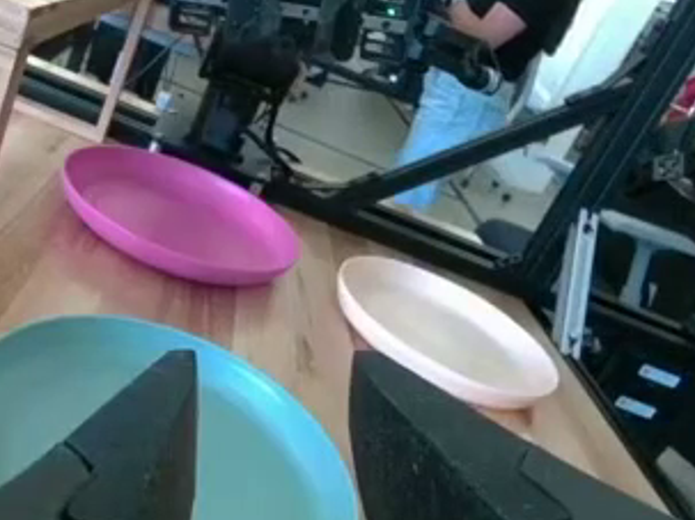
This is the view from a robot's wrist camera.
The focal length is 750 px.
Q1. Of the surface at x=14, y=175 and the surface at x=478, y=255, which sits deeper in the scene? Return JSON.
A1. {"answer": "surface at x=478, y=255"}

Q2. I'd like to know how much farther the surface at x=590, y=227 is than the surface at x=310, y=479 from where the camera is. [centimetres] Return JSON.
A2. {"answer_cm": 42.1}

Q3. distance camera the surface at x=239, y=317
[centimetres] Return JSON.
A3. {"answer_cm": 50.5}

Q4. Which is nearer to us in this shot, the surface at x=53, y=349 or the surface at x=154, y=489? Return JSON.
A4. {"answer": "surface at x=154, y=489"}

Q5. Tell me how far it is between the surface at x=239, y=317 and the surface at x=590, y=227. [centimetres] Return JSON.
A5. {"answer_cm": 43.3}

